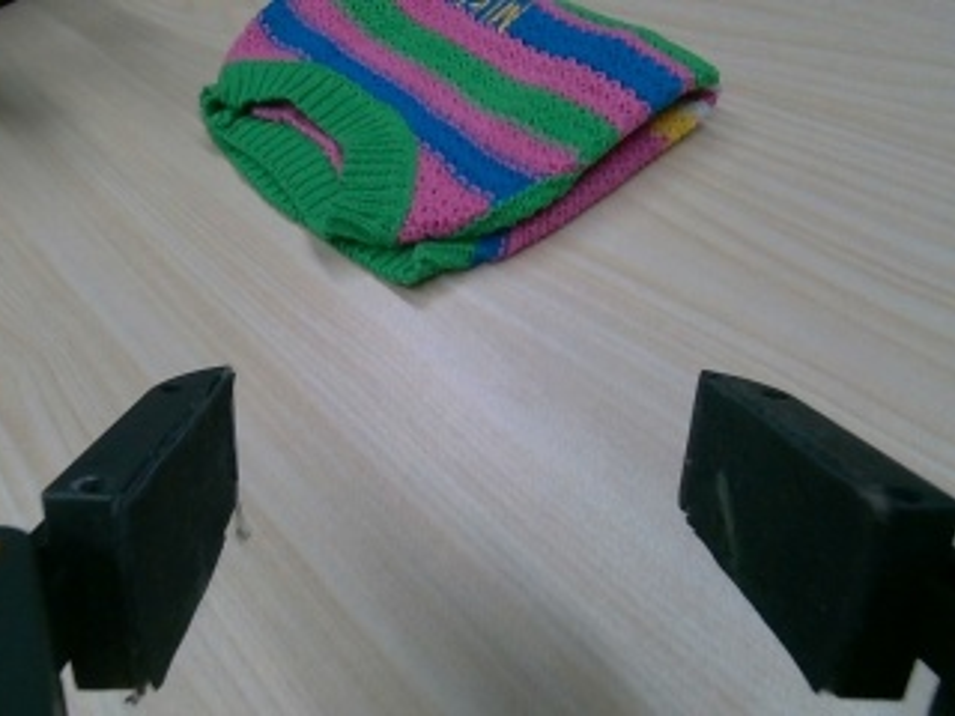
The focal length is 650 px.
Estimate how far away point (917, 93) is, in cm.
20.9
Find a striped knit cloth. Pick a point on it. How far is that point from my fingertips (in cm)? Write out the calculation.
Where the fingertips would meet: at (446, 407), depth ≈ 11.2 cm
Striped knit cloth: at (434, 123), depth ≈ 21.2 cm
Ahead = object depth - fingertip depth = 21.2 - 11.2 = 10.0 cm
Right of the fingertips ≈ 0.4 cm
Down from the fingertips ≈ -8.6 cm
Total distance = √(ahead² + right² + down²) = √(10.0² + 0.4² + (-8.6)²) = 13.2 cm
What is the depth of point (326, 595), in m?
0.145
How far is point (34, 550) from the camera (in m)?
0.063
